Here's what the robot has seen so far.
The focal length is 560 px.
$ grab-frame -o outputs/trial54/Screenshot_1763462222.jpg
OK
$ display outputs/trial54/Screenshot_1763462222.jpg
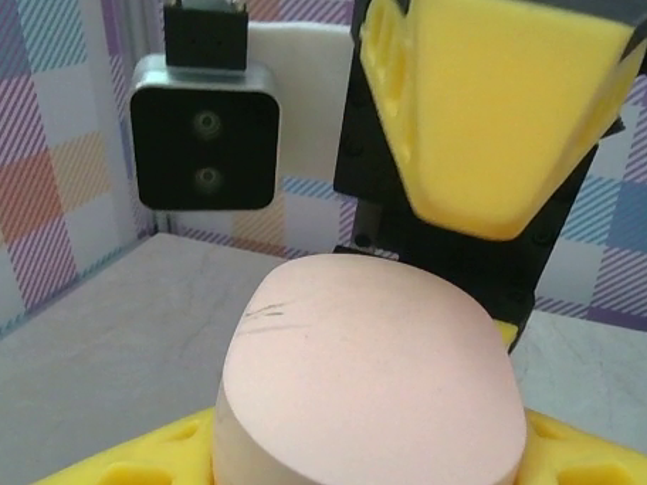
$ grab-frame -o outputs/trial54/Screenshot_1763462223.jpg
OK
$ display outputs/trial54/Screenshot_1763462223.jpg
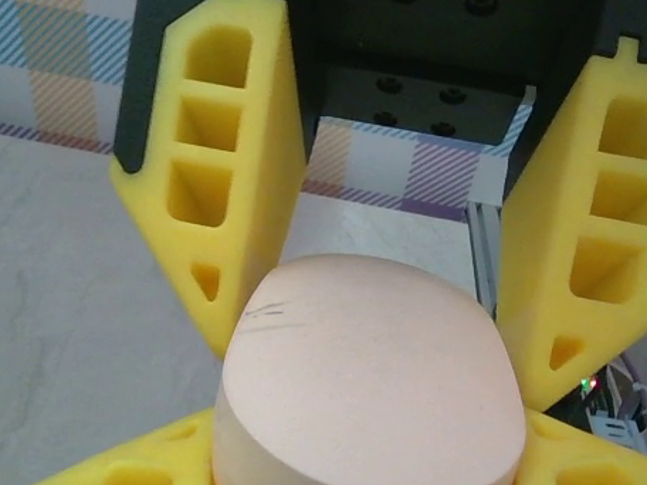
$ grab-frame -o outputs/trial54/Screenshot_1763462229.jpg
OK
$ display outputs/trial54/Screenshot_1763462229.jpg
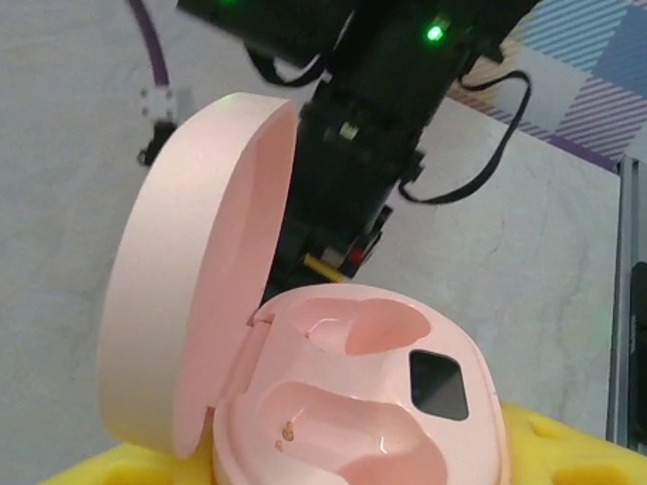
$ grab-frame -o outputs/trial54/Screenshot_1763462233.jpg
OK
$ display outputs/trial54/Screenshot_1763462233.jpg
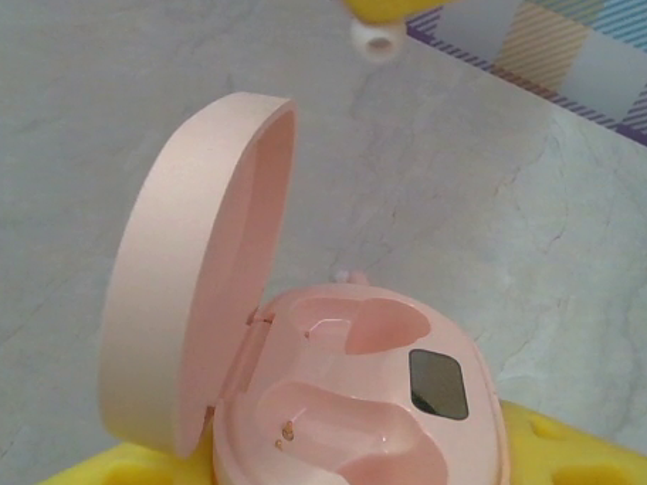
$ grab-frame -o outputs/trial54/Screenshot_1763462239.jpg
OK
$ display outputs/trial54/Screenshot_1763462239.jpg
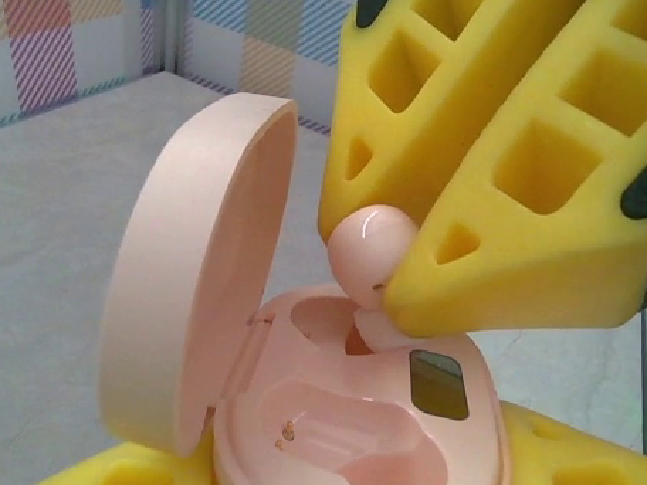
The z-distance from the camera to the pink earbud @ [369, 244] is 7.9 centimeters.
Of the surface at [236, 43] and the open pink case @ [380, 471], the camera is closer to the open pink case @ [380, 471].
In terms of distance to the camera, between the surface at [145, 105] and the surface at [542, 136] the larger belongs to the surface at [145, 105].
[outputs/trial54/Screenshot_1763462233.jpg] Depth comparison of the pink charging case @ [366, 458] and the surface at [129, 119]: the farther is the surface at [129, 119].
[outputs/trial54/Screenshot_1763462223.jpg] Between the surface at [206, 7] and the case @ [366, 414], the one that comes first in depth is the case @ [366, 414].
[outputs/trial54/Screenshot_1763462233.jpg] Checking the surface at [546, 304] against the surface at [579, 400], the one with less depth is the surface at [579, 400].
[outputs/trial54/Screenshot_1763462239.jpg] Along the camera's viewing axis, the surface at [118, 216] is 54.4 centimeters out.
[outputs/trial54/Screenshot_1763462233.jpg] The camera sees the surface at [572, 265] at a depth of 45.3 centimeters.
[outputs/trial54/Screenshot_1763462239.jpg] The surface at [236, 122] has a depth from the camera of 6.4 centimeters.
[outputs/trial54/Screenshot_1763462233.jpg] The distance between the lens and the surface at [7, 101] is 45.9 centimeters.
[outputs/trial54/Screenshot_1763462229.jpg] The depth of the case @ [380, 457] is 7.2 centimeters.
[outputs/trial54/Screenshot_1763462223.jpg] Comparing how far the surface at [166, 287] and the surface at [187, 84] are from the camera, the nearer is the surface at [187, 84].
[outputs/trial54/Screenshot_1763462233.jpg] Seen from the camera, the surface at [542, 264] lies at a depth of 44.7 centimeters.
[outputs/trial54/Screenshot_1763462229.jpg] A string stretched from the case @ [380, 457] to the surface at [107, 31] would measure 63.8 centimeters.
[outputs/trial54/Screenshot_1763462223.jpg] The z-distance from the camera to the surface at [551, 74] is 11.6 centimeters.
